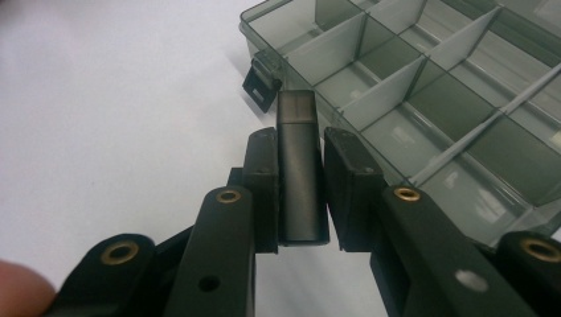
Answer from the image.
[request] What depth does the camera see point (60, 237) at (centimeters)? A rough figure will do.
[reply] The camera is 17 cm from point (60, 237).
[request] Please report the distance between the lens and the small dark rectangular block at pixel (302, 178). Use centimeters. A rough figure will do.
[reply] Roughly 10 cm from the viewpoint.
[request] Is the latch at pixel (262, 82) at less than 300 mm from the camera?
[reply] Yes
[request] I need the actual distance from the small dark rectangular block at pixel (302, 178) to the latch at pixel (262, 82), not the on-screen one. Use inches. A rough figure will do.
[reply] About 4 in.
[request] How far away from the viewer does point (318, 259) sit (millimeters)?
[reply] That's 154 mm.
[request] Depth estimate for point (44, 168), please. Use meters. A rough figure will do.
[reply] Its depth is about 0.19 m.
